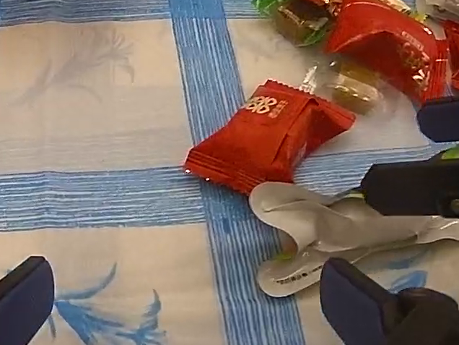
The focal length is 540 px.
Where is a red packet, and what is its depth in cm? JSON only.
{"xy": [268, 139], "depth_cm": 21.2}
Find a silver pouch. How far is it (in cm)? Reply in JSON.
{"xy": [318, 226], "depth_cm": 20.0}
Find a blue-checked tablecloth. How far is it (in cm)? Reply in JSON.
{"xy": [74, 81], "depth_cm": 25.0}
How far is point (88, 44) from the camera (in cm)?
26.3
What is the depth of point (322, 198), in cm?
20.1
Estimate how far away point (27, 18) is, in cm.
27.0
